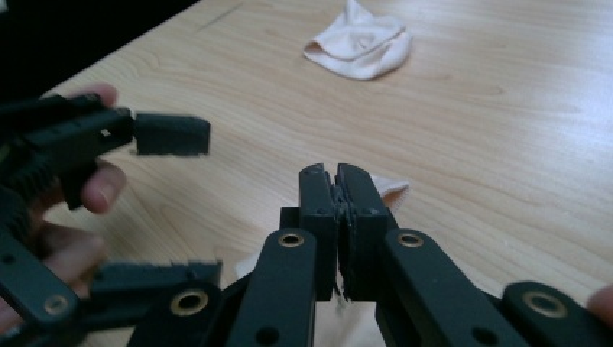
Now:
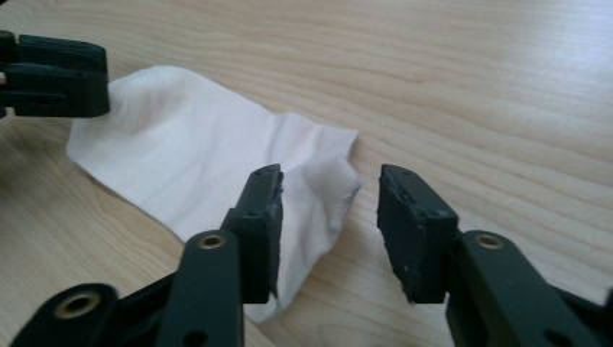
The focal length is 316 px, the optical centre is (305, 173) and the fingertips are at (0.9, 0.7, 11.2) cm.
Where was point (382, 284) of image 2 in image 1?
out of view
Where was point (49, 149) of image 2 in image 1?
[165, 211]
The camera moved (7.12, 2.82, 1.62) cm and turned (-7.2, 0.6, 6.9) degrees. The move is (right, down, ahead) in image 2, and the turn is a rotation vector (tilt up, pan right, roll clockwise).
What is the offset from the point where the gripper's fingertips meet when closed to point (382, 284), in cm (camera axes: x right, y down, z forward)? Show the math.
Match in image 1: out of view, so can't triangulate
Depth by eye ~ 12.0 cm
Right of the camera = (x - centre x) * depth / focal length = (382 - 305) * 12.0 / 316 = 2.9 cm
Down from the camera = (y - centre y) * depth / focal length = (284 - 173) * 12.0 / 316 = 4.2 cm
From the fingertips = (right, down, depth) - fingertips = (2.9, 4.2, 12.0) - (0.9, 0.7, 11.2) = (2.0, 3.5, 0.8) cm
Between the fingers? no
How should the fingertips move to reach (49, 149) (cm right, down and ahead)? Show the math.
Match in image 1: (165, 211)
Lens distortion: small
Without the rotation = (165, 211) rotated by (7.2, -0.6, -6.9) degrees = (166, 188)
Parallax in x = 166 - 49 = 117 px
Pixels from centre = 166 - 305 = -139 px
Depth = (focal length * move right - pixels from centre * move ahead) / parallax = (316 * 7.12 - (-139) * 1.62) / 117 = (2249.92 - (-225.18)) / 117 = 2475.1 / 117 = 21.2 cm
Right of the camera ~ -17.4 cm
Down from the camera ~ -1.6 cm
From the fingertips = (right, down, depth) - fingertips = (-17.4, -1.6, 21.2) - (0.9, 0.7, 11.2) = (-18.3, -2.3, 10.0) cm
Between the fingers? no
